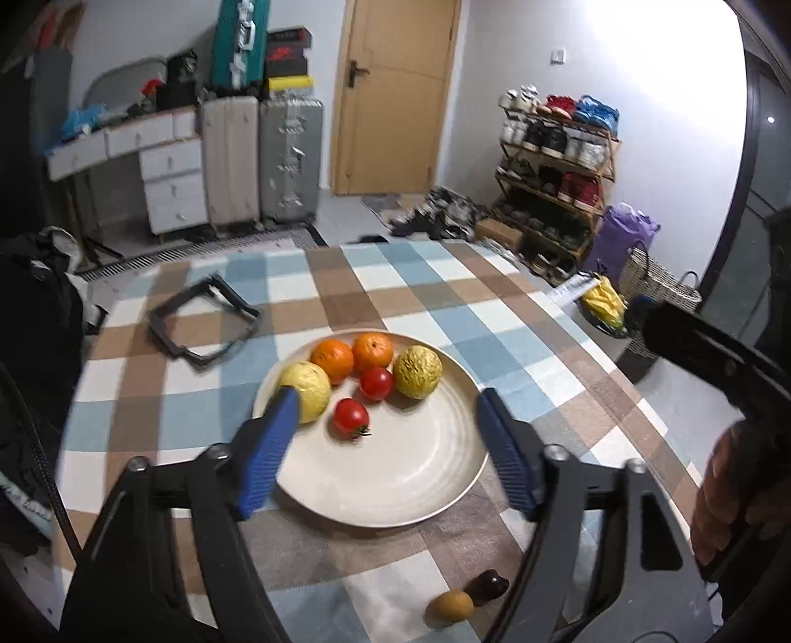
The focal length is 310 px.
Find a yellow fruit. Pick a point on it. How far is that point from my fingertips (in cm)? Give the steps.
Where the fingertips would meet: pixel (387, 389), depth ≈ 13.1 cm
Yellow fruit: pixel (309, 378), depth ≈ 22.4 cm
Ahead = object depth - fingertip depth = 22.4 - 13.1 = 9.3 cm
Right of the fingertips ≈ -6.0 cm
Down from the fingertips ≈ 1.8 cm
Straight-line distance = √(ahead² + right² + down²) = √(9.3² + (-6.0)² + 1.8²) = 11.2 cm
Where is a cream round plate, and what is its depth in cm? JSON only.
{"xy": [421, 456], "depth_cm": 23.0}
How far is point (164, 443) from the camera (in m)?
0.195
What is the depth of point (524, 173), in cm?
145.3
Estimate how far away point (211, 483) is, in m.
0.061
